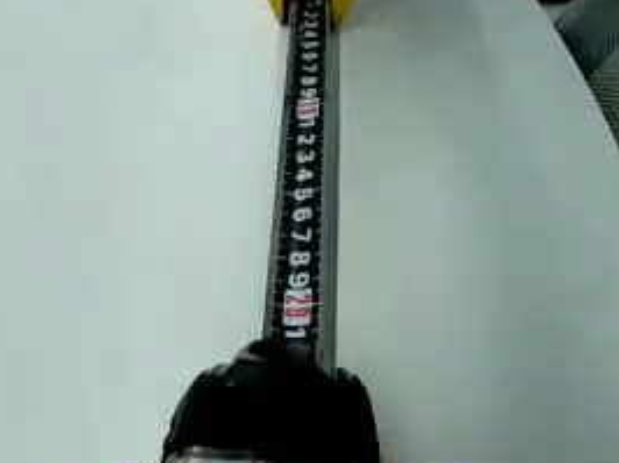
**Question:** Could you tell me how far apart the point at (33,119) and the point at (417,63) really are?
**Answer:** Roughly 0.223 meters.

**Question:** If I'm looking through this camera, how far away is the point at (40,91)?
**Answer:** Roughly 0.259 meters.

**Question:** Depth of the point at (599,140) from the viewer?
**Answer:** Roughly 0.240 meters.

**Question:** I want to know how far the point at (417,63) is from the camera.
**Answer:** Roughly 0.268 meters.

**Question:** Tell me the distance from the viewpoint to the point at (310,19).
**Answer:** Roughly 0.271 meters.

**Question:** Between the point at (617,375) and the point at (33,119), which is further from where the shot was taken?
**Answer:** The point at (33,119).

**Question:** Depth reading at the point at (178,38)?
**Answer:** Roughly 0.282 meters.

